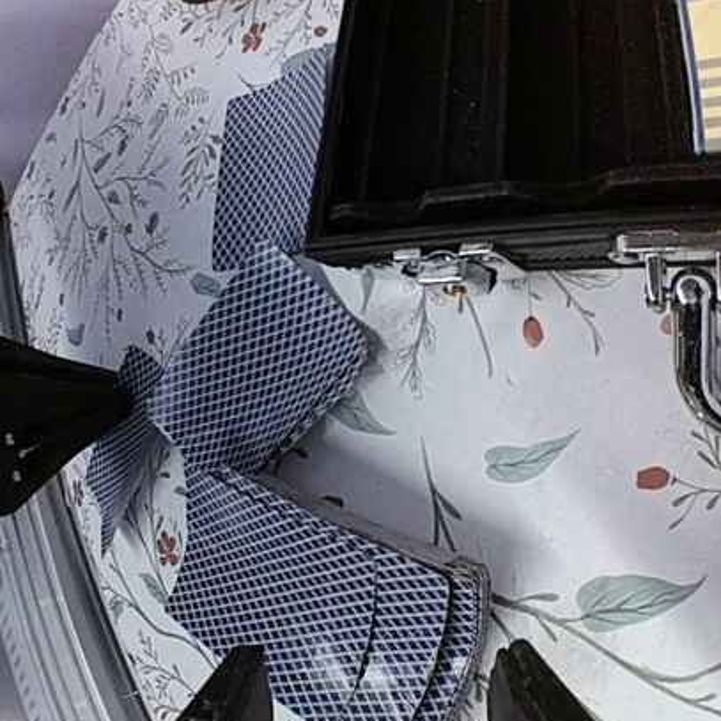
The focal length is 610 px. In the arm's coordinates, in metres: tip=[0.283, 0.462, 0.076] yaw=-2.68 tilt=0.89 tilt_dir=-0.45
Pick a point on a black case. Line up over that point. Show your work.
Black case: pixel (512, 112)
Going straight down, the gripper lands at: (531, 605)
Offset right in the image ≈ 0.015 m (as if seen from straight overhead; perspective puts the point's pixel left of the landing spot)
Offset up in the image ≈ 0.123 m
Image right, in the arm's axes = (cos(yaw), sin(yaw)) = (cos(-2.68), sin(-2.68)) = (-0.895, -0.445)
Image up, in the arm's axes = (-sin(yaw), cos(yaw)) = (0.445, -0.895)
Move = offset right * image right + offset up * image up = 0.015 * (-0.895, -0.445) + 0.123 * (0.445, -0.895) = (0.041, -0.117) m
Target = tip + move = (0.283, 0.462) + (0.041, -0.117) = (0.324, 0.345) m
Length of the move = sqrt(0.041^2 + (-0.117)^2) = 0.124 m
Already lined up (within 0.02 m)? 0.124 >= 0.02, so no
